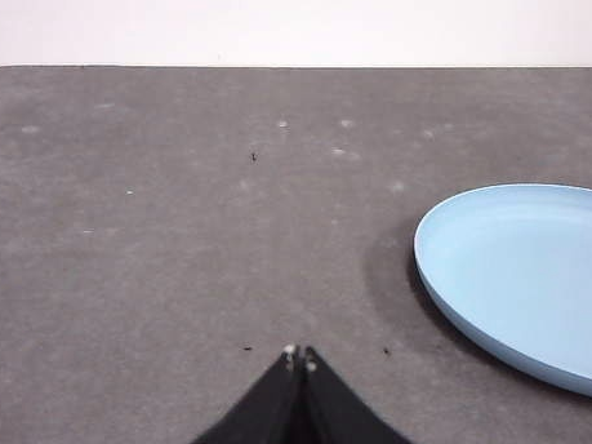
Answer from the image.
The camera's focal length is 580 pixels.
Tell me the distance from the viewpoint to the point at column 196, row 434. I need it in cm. 25.7 cm
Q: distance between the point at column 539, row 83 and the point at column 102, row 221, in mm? 551 mm
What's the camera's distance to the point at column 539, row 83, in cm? 71.7 cm
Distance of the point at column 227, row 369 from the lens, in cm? 29.1 cm
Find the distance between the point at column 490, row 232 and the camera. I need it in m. 0.401 m
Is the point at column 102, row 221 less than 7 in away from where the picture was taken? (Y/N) N
